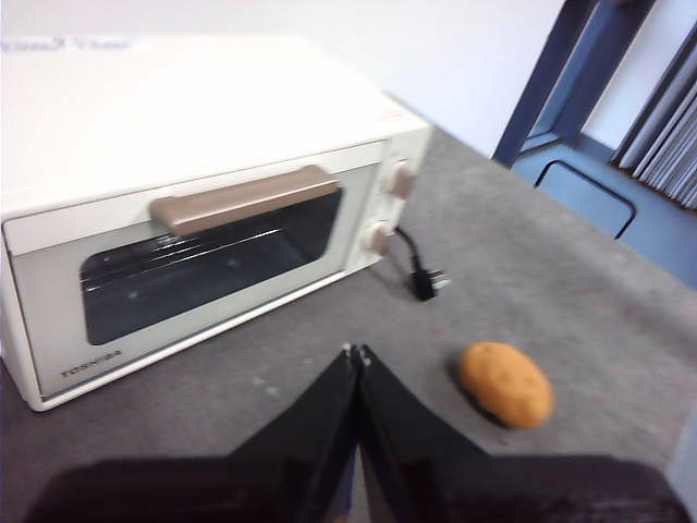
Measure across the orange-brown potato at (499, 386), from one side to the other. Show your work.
Real size: about 7.4 cm
Edges: (477, 410), (529, 357)
Size in the image = sqrt((529 - 477)^2 + (410 - 357)^2) = 74 px
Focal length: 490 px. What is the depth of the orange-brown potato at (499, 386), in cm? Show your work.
Depth = focal length * real size / size in the image = 490 * 7.4 / 74 = 49.0 cm
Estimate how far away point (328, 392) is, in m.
0.101
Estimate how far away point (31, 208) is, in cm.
25.4
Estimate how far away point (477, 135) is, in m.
1.619
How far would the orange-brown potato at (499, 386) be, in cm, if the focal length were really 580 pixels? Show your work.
Depth = focal length * real size / size in the image = 580 * 7.4 / 74 = 58.0 cm
